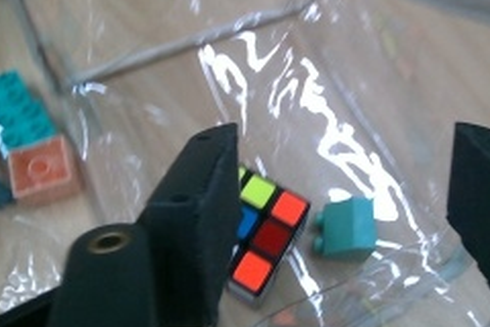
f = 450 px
What's the actual width across the teal building block at (346, 242)? 3.3 cm.
